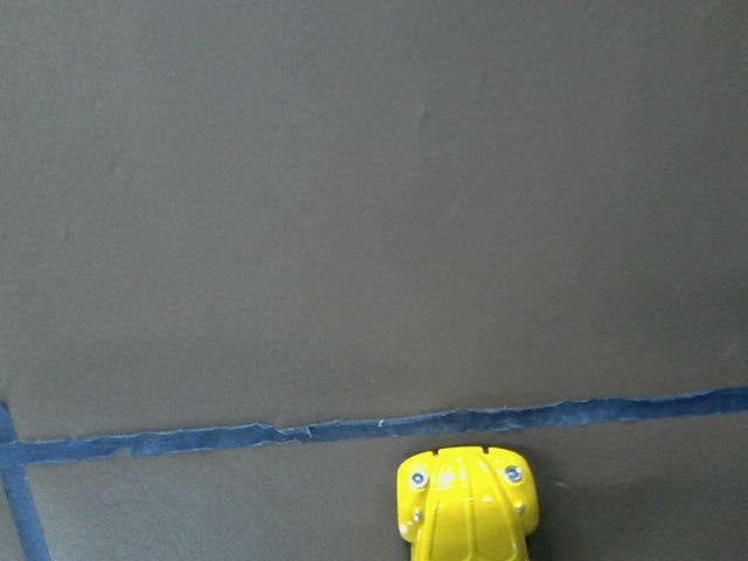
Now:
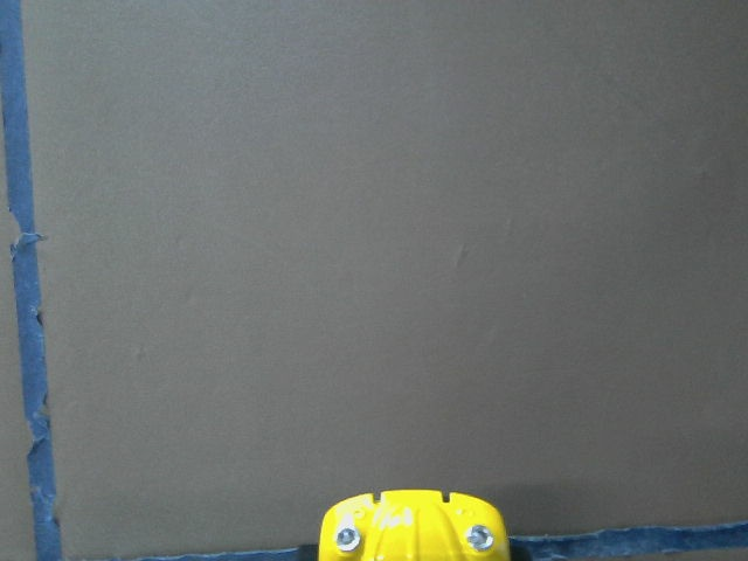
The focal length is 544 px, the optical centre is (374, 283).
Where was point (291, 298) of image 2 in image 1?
[230, 169]
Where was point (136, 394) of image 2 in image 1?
[69, 278]
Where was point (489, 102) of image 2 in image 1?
out of view
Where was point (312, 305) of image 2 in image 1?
[254, 176]
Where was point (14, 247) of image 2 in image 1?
out of view
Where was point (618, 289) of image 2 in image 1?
[596, 152]
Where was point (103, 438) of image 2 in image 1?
[41, 324]
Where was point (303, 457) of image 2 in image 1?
[255, 339]
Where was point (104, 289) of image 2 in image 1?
[17, 162]
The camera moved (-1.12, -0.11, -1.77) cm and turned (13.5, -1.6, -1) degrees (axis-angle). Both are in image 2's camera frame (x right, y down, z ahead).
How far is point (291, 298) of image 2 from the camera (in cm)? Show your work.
Same point in image 1: (230, 169)
Lens distortion: small
Without the rotation = (230, 169) rotated by (-13.5, 1.6, 1) degrees = (250, 297)
Parallax in x = 250 - 291 = -41 px
Pixels from centre = 250 - 374 = -124 px
Depth = (focal length · move right - pixels from centre · move ahead) / parallax = (544 · (-1.12) - (-124) · (-1.77)) / (-41) = (-609.28 - 219.48) / (-41) = -828.76 / (-41) = 20.2 cm
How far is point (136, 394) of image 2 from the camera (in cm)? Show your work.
Same point in image 1: (69, 278)
Lens distortion: small
Without the rotation = (69, 278) rotated by (-13.5, 1.6, 1) degrees = (80, 402)
Parallax in x = 80 - 136 = -56 px
Pixels from centre = 80 - 374 = -294 px
Depth = (focal length · move right - pixels from centre · move ahead) / parallax = (544 · (-1.12) - (-294) · (-1.77)) / (-56) = (-609.28 - 520.38) / (-56) = -1129.66 / (-56) = 20.2 cm
